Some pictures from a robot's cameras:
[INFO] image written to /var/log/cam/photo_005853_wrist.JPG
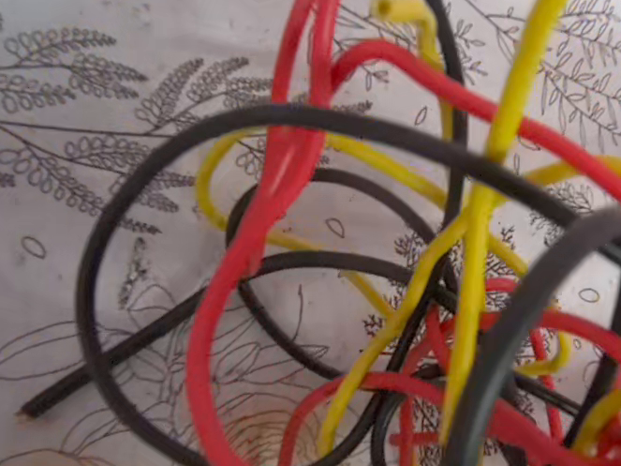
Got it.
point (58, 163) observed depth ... 132 millimetres.
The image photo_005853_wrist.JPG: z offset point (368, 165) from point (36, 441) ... 22 millimetres.
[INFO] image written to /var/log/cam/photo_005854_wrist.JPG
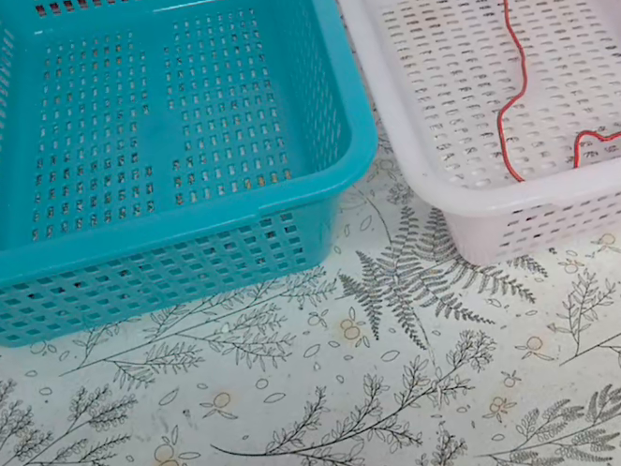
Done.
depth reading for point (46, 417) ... 375 millimetres.
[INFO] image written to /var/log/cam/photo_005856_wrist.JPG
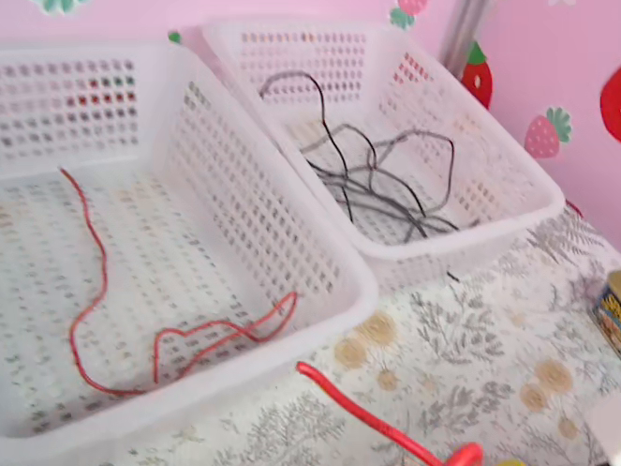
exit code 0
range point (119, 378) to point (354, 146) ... 384 millimetres.
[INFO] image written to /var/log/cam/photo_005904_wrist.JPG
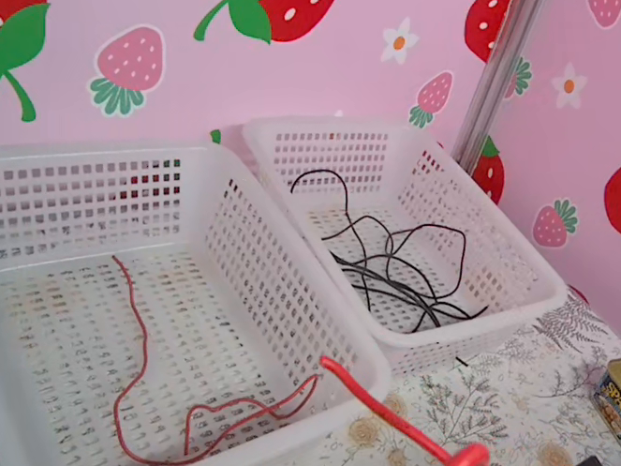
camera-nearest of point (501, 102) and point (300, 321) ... Point (300, 321).
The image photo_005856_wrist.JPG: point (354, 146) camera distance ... 764 millimetres.
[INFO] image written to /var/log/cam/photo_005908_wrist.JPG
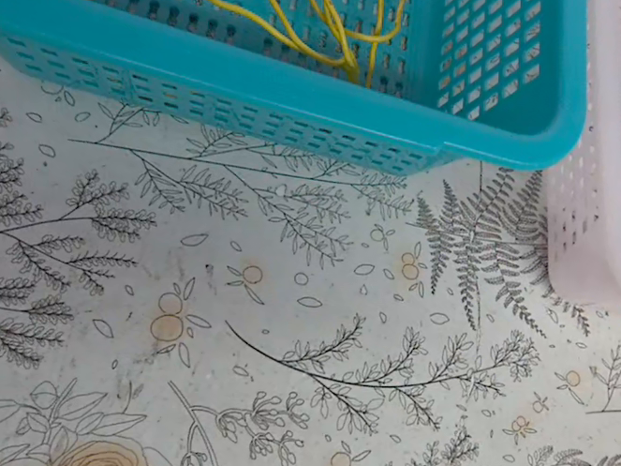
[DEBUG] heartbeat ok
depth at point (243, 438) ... 280 millimetres.
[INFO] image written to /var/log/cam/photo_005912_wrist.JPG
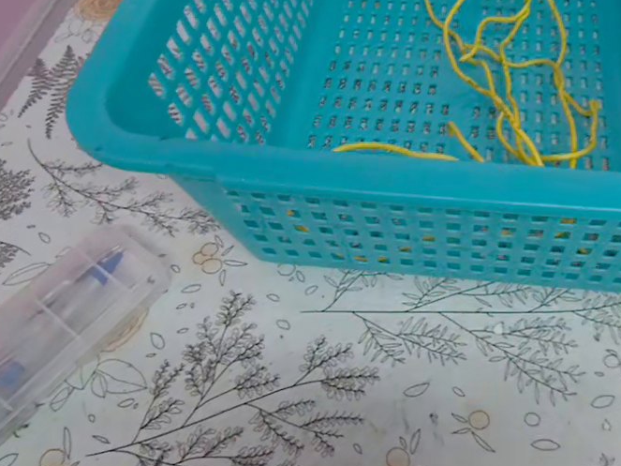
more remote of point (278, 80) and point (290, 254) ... Point (278, 80).
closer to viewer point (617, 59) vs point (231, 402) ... Point (231, 402).
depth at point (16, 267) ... 343 millimetres.
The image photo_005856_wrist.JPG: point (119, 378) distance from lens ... 492 millimetres.
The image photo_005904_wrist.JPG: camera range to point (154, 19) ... 695 millimetres.
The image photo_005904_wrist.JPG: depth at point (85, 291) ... 646 millimetres.
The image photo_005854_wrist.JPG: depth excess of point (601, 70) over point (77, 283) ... 107 millimetres.
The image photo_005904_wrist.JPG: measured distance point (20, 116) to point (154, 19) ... 156 millimetres.
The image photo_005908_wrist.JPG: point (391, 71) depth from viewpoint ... 349 millimetres.
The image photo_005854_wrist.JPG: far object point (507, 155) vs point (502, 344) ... Point (507, 155).
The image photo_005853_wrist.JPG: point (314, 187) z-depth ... 147 millimetres.
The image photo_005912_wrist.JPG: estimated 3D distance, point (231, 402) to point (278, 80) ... 172 millimetres.
